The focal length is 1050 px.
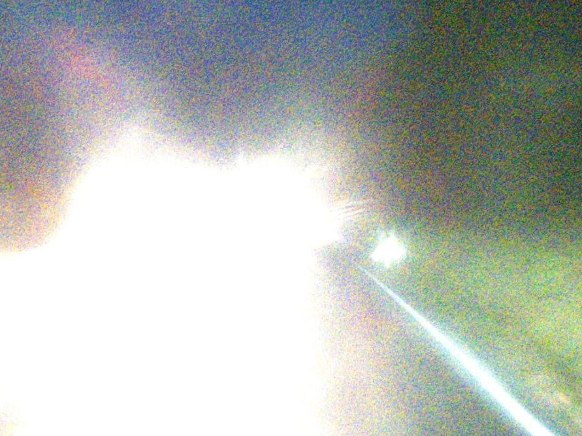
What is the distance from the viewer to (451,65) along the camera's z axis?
1144 inches

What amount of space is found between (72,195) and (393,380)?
76.5ft

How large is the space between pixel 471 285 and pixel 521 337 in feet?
30.4

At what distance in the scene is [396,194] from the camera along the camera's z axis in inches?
2735

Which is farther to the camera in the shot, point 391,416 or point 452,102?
point 452,102

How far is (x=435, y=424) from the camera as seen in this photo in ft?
26.4

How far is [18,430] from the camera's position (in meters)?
7.70

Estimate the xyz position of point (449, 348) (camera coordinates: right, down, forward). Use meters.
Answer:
(1.92, 1.51, 12.74)

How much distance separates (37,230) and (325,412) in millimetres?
21158

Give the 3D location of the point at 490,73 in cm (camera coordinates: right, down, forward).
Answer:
(576, -398, 3011)

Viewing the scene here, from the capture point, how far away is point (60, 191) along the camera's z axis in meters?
31.2

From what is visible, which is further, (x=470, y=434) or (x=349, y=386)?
(x=349, y=386)

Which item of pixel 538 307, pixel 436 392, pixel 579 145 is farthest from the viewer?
pixel 579 145

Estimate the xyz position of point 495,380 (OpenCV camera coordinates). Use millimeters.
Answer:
(1979, 1506, 10119)

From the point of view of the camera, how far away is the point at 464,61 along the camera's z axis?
93.1 feet

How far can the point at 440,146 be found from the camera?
44.2 m

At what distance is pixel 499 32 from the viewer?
94.9 feet

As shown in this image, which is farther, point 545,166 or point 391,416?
point 545,166

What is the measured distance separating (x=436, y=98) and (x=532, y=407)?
144ft

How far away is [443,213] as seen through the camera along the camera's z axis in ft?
129

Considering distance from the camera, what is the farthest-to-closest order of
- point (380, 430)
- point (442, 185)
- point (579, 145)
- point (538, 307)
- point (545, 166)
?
point (442, 185) → point (545, 166) → point (579, 145) → point (538, 307) → point (380, 430)

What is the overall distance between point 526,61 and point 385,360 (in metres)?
19.8

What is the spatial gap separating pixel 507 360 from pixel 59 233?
21.2 meters
